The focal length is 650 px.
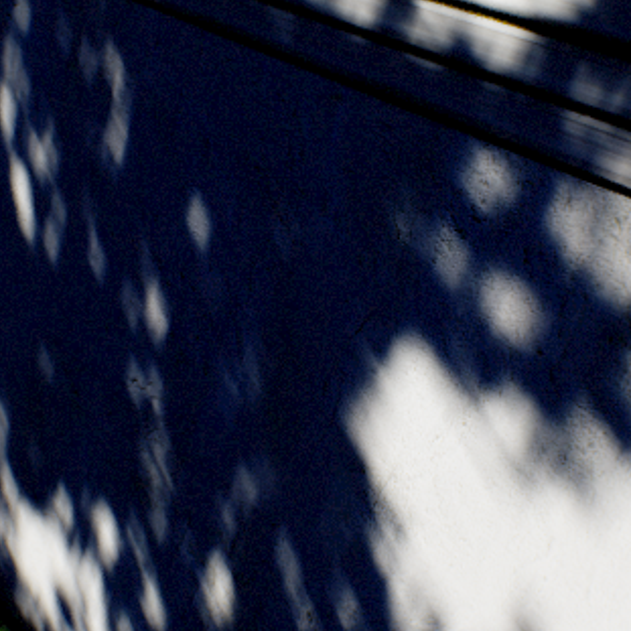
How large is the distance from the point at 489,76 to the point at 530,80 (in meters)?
0.12

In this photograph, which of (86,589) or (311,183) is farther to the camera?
(86,589)

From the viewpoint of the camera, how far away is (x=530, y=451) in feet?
6.78

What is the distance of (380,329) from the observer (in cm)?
227

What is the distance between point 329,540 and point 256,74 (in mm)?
1785

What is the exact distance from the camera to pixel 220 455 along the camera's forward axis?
2.81 meters

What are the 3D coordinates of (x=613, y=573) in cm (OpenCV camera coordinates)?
(87, 74, 200)

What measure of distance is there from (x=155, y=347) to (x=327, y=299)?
956mm

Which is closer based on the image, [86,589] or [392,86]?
[392,86]

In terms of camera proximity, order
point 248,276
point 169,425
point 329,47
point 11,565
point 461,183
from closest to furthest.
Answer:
point 461,183, point 329,47, point 248,276, point 169,425, point 11,565

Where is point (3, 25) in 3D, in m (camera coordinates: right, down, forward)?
(-1.58, -1.47, 3.12)

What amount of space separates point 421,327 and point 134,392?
1.49 meters

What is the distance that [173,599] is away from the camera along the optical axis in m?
3.14

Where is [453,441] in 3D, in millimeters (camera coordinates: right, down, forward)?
(452, 401, 2202)

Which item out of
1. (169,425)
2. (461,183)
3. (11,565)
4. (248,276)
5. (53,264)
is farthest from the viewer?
(11,565)

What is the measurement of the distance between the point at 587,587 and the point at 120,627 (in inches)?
92.7

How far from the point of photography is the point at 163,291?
2.82 m

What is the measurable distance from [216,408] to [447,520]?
104 centimetres

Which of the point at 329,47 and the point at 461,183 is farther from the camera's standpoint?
the point at 329,47

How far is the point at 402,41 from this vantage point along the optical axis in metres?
2.02

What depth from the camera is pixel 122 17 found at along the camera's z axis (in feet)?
8.74

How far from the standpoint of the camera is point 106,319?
3062 millimetres

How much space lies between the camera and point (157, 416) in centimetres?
298
